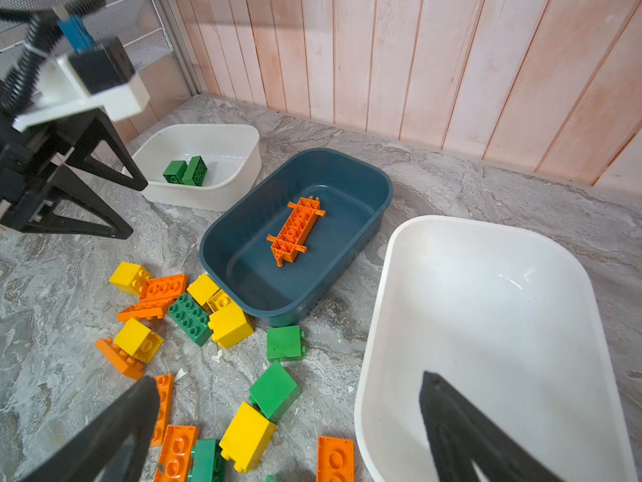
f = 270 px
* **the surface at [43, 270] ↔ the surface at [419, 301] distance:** 59.7 cm.
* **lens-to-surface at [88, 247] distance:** 43.2 cm.
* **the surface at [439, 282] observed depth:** 33.8 cm.
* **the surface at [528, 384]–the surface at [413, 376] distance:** 9.9 cm.
